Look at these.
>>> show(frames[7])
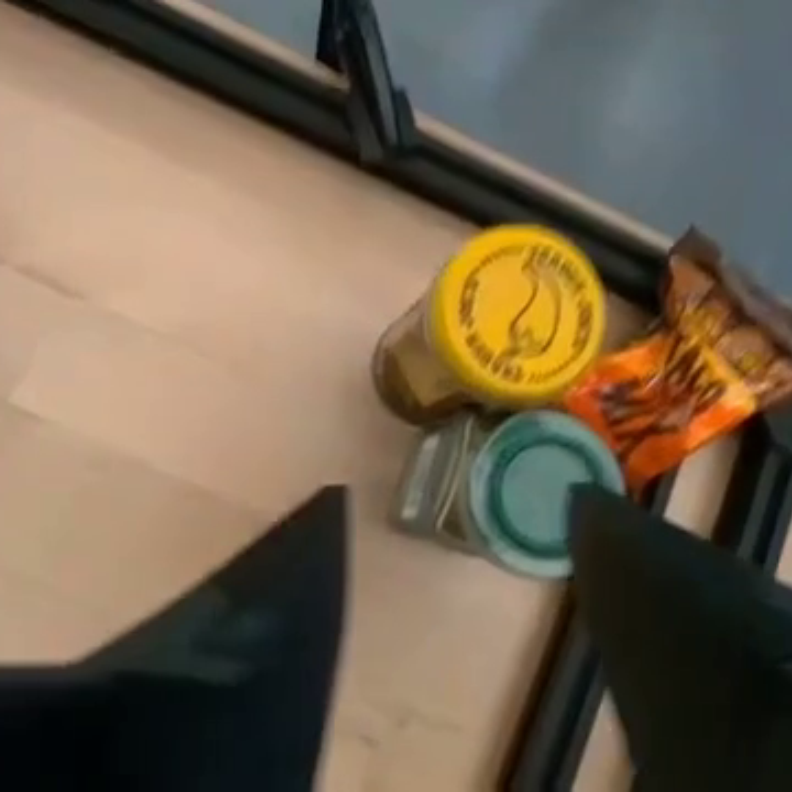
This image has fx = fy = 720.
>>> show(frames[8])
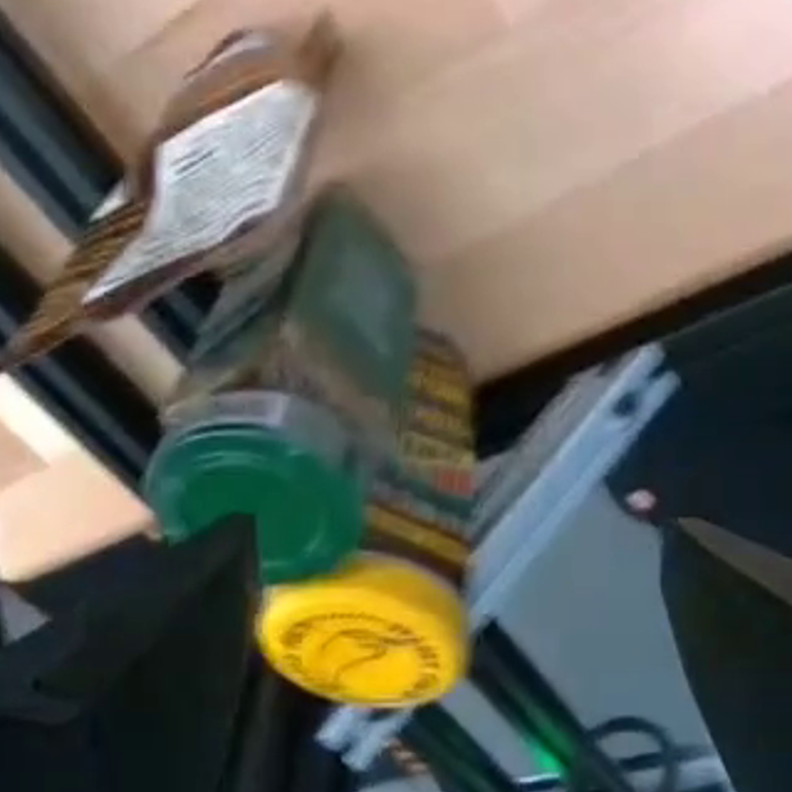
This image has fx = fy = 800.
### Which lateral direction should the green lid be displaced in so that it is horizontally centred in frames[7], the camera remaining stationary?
left

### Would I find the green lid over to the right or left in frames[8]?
left

